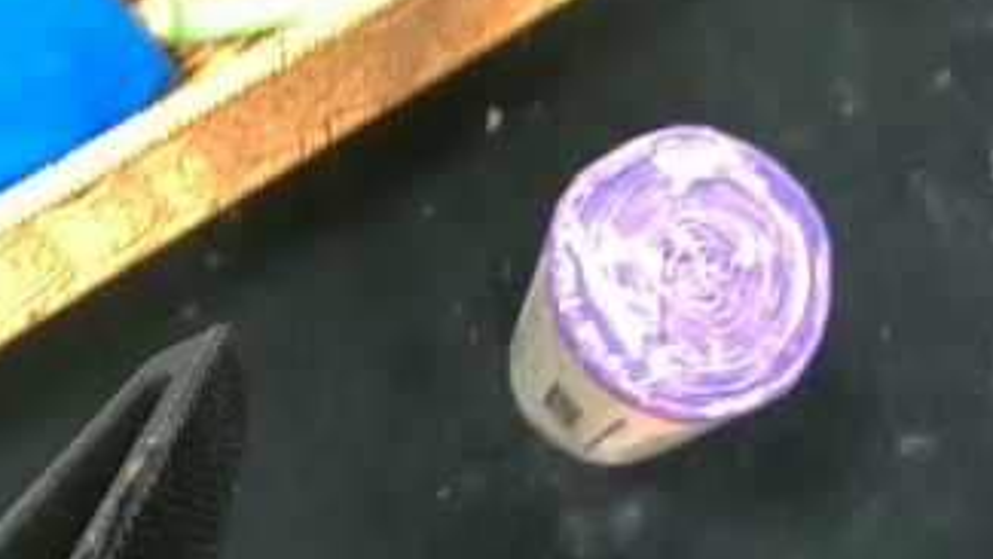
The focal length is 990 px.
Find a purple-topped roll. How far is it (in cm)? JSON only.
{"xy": [676, 303], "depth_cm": 20.4}
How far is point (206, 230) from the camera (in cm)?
30.9
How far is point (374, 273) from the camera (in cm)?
31.2
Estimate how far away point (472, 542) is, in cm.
30.0
